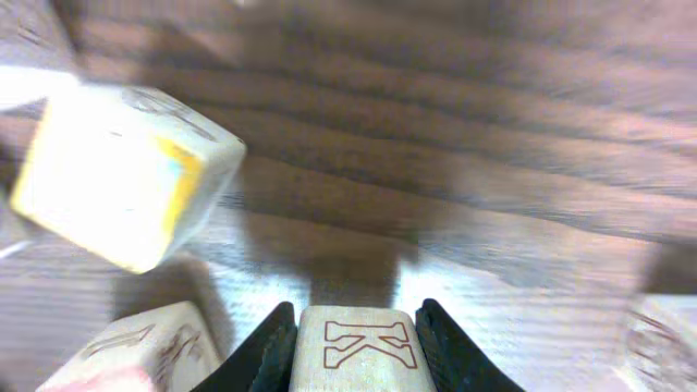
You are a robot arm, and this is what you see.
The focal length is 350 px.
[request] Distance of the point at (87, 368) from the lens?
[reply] 9.0cm
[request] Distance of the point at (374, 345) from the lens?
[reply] 7.6cm
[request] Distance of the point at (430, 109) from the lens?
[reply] 9.8cm
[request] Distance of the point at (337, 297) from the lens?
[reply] 11.2cm
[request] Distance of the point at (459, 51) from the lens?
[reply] 9.4cm
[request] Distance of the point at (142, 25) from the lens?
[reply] 9.3cm
